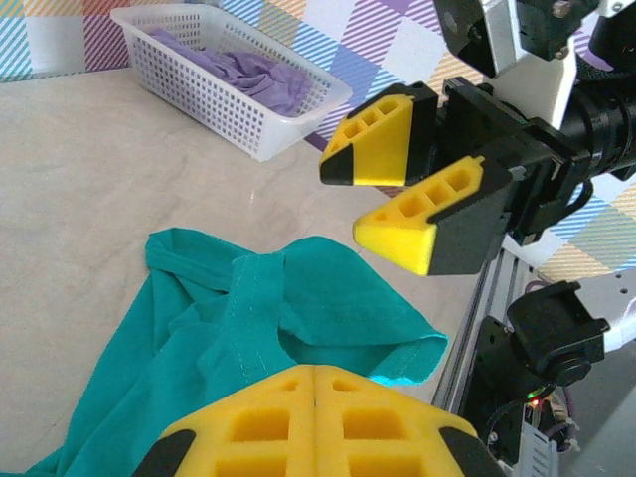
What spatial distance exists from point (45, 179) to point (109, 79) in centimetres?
28.1

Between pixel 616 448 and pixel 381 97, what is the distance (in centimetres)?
53.9

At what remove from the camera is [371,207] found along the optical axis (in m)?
0.66

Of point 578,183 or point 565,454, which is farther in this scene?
point 565,454

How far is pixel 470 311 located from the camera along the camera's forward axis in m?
0.56

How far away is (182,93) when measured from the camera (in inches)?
24.10

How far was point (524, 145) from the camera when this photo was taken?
168 millimetres

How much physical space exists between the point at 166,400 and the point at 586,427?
505mm

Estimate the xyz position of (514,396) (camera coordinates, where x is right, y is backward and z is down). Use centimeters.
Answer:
(22.9, -43.9, 17.7)

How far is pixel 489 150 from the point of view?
17.1 cm

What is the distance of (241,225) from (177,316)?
0.17 metres

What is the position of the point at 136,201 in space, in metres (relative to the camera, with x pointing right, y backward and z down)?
(-0.216, -0.477, -0.047)

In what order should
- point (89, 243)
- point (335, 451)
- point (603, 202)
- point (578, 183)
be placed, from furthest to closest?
point (603, 202), point (89, 243), point (578, 183), point (335, 451)

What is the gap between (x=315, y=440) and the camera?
0.198 feet

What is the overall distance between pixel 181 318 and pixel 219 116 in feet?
1.17

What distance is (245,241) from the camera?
49.7 centimetres

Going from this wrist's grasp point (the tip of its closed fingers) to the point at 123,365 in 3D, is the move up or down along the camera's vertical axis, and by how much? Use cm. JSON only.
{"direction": "down", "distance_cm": 7.1}

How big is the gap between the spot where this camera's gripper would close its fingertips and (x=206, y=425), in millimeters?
34

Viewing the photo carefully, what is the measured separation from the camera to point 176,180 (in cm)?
53.1

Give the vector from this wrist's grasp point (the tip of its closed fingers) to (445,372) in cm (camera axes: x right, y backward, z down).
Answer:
(15.9, -37.3, 12.4)

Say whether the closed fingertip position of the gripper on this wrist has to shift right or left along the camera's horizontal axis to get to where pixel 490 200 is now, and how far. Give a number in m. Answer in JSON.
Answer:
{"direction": "right", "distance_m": 0.073}

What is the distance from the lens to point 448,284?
58.7 cm

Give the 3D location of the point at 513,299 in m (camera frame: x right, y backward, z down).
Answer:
(0.321, -0.619, 0.096)

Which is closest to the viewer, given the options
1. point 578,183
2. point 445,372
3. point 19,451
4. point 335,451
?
point 335,451

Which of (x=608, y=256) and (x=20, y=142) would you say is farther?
(x=608, y=256)

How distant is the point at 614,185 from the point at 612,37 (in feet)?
1.70

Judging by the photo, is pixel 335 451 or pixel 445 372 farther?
pixel 445 372
